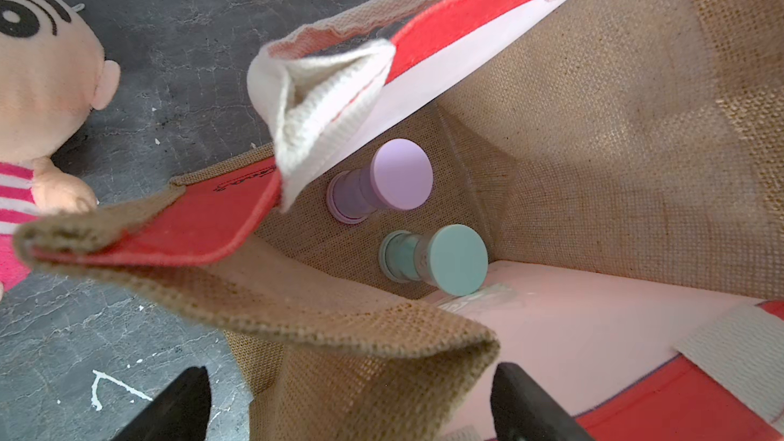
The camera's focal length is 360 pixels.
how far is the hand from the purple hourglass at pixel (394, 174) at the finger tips Around 5.6in
